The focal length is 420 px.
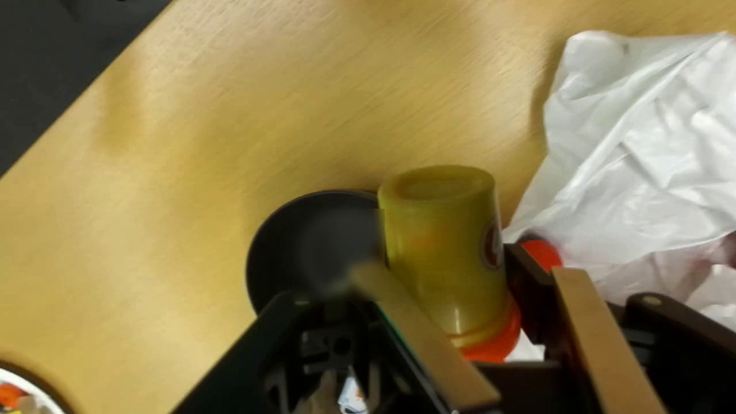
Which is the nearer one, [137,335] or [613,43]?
[613,43]

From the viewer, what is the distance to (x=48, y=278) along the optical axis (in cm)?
47.9

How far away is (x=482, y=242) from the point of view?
0.434 ft

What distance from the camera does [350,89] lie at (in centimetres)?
37.0

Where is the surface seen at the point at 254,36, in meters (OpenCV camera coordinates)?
(-0.100, -0.150, 0.366)

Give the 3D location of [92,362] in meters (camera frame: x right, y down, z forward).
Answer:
(-0.338, 0.187, 0.513)

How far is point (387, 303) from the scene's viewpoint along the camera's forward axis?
0.114m

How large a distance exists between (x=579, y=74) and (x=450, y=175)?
8.97 inches

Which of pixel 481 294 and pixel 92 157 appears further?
pixel 92 157

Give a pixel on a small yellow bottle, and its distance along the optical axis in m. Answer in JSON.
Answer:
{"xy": [440, 246], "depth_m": 0.129}

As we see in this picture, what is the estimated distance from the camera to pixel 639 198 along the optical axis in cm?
35.8

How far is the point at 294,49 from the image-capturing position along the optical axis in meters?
0.365

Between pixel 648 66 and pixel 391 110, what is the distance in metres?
0.190

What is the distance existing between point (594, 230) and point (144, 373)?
0.522 metres

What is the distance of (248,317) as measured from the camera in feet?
1.519

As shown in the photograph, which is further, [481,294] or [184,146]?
[184,146]

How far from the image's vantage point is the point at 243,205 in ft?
1.379

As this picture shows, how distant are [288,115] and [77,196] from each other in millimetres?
248
